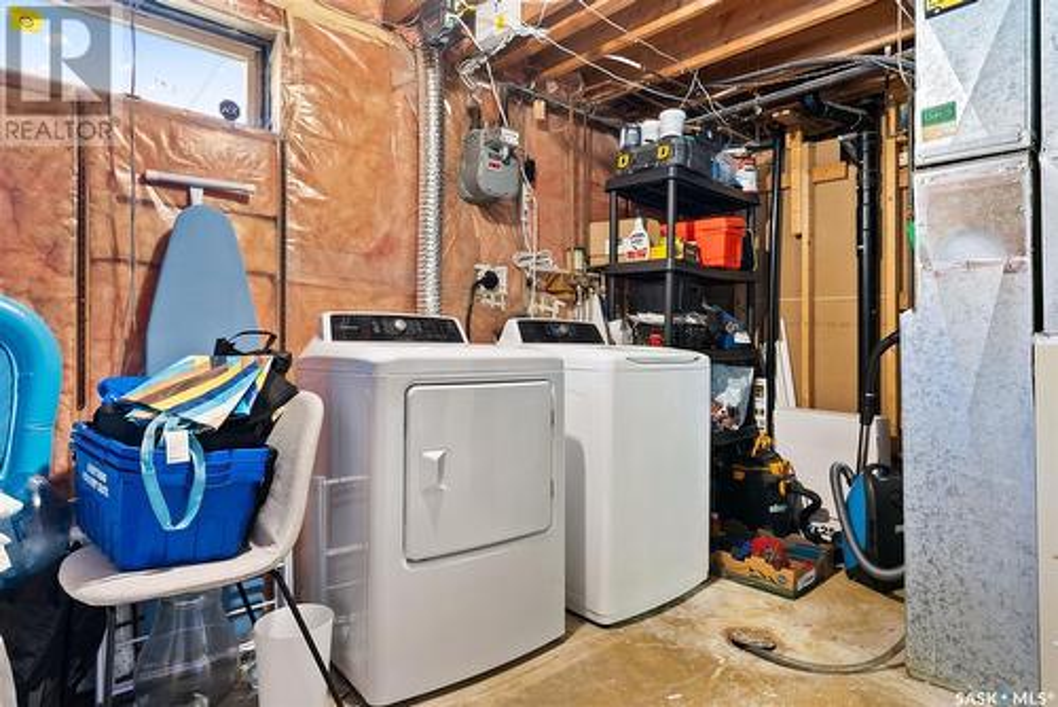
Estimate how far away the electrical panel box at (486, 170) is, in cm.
291.0
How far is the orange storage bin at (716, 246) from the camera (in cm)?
327.9
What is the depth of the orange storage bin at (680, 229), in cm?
343.0
